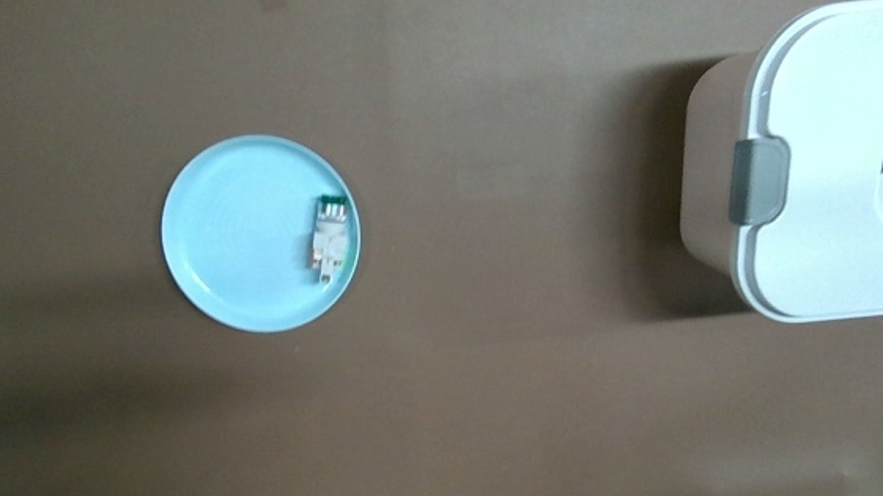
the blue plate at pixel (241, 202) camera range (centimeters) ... 57.6
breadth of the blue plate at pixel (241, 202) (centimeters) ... 18.4
